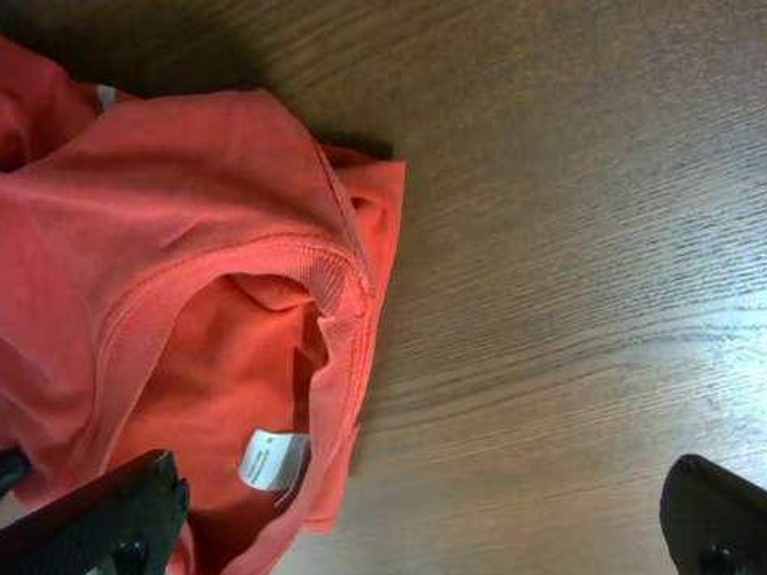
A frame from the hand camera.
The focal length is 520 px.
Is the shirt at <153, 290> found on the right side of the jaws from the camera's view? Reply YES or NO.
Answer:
NO.
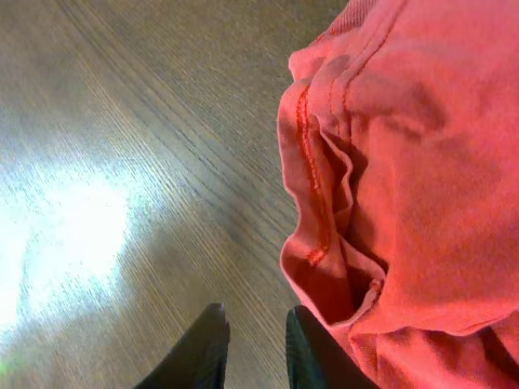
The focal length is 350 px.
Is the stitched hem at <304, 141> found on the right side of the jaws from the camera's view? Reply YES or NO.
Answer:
YES.
